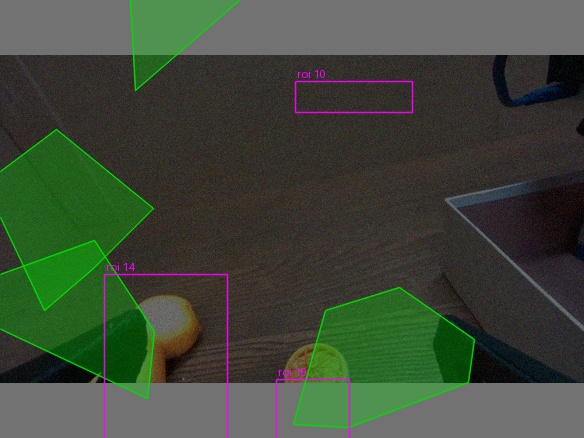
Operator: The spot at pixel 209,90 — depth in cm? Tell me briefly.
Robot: 51.7cm or so.
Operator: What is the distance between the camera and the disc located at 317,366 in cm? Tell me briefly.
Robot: 23.5cm from the camera.
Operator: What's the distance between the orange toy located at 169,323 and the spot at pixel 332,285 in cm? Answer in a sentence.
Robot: They're about 17.6cm apart.
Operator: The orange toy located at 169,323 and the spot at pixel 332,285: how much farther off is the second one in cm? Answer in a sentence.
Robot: Depth difference is 6.2cm.
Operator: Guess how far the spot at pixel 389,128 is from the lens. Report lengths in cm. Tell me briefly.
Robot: Close to 56.0cm.
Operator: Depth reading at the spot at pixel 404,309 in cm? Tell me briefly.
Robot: Approximately 29.0cm.
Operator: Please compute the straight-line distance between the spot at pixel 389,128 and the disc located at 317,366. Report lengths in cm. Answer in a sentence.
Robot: They're about 46.5cm apart.
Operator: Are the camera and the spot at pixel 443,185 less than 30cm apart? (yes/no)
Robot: No
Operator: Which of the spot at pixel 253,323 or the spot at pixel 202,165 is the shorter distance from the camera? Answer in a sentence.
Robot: The nearer one is the spot at pixel 253,323.
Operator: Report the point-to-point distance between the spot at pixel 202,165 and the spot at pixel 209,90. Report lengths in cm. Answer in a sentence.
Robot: I'd say 14.4cm.
